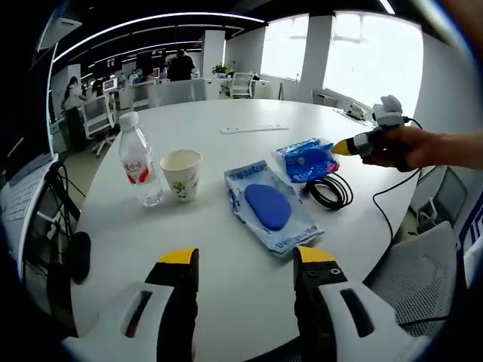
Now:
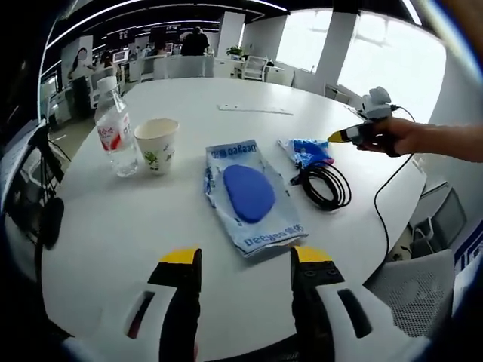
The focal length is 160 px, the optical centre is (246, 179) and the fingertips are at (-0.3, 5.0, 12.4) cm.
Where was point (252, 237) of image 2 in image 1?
[281, 241]
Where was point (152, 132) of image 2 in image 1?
[177, 164]
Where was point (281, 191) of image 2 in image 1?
[295, 201]
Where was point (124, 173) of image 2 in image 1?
[150, 202]
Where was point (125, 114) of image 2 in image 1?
[150, 148]
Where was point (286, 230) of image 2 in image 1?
[306, 231]
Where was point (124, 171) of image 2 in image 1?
[149, 201]
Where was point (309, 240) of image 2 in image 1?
[324, 236]
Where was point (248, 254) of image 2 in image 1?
[282, 254]
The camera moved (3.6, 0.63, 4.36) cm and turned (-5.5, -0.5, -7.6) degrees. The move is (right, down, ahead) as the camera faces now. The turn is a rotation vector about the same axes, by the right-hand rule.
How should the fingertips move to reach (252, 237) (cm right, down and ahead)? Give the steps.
Match in image 1: (281, 241)
Lens distortion: too large to triangulate
Estimated depth ≈ 18.9 cm
Right of the camera ≈ 0.7 cm
Down from the camera ≈ 7.3 cm
From the fingertips = (right, down, depth) - fingertips = (0.7, 7.3, 18.9) - (-0.3, 5.0, 12.4) = (1.0, 2.3, 6.5) cm
Is that point where the fingertips would close? no
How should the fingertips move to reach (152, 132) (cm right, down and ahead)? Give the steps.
Match in image 1: (177, 164)
Lens distortion: too large to triangulate
Estimated depth ≈ 22.8 cm
Right of the camera ≈ -16.0 cm
Down from the camera ≈ -8.0 cm
From the fingertips = (right, down, depth) - fingertips = (-16.0, -8.0, 22.8) - (-0.3, 5.0, 12.4) = (-15.7, -13.0, 10.4) cm
Is that point where the fingertips would close? no
